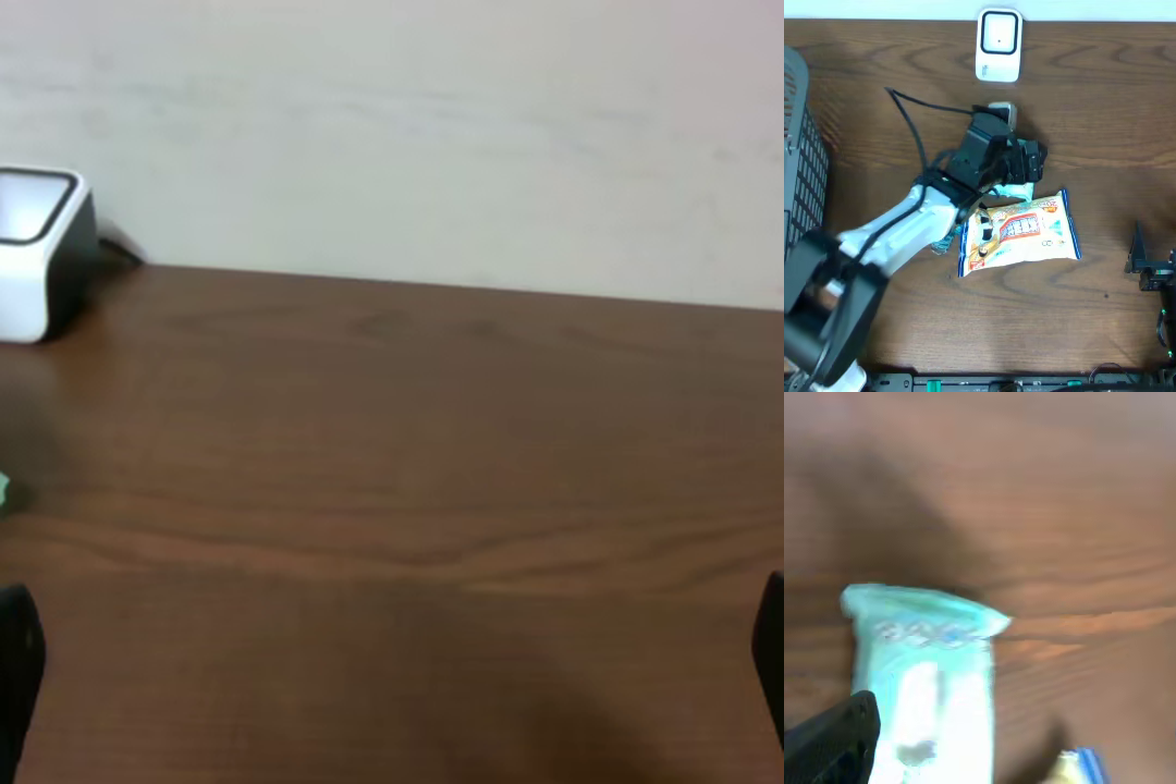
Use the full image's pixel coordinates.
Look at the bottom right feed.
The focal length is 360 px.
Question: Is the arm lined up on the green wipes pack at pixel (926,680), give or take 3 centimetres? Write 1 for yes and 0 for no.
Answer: 0

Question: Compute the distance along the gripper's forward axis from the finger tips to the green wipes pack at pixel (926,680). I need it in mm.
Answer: 51 millimetres.

